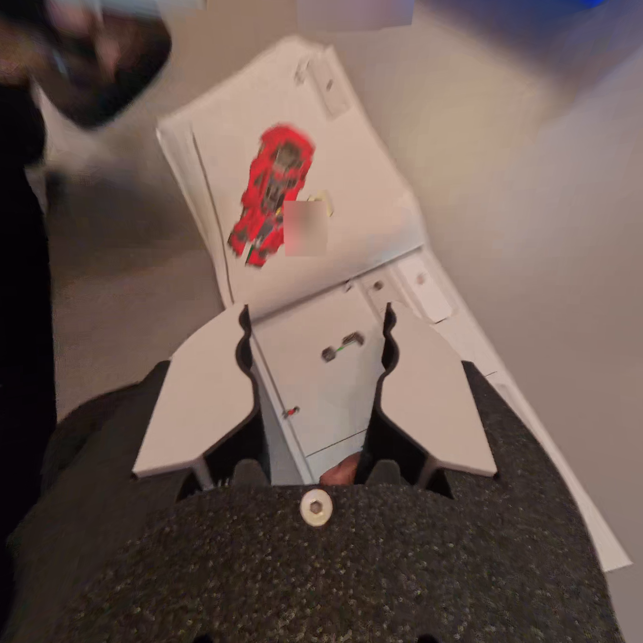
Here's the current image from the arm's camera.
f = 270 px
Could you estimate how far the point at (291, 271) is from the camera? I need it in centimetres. 17.6 cm or so.
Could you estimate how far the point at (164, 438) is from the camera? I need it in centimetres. 6.6 cm or so.
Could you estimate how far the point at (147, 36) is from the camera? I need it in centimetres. 22.4 cm or so.
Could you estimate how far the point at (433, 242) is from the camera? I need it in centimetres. 16.1 cm or so.
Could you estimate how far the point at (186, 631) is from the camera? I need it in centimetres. 3.7 cm or so.
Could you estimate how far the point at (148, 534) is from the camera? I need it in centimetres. 4.6 cm or so.
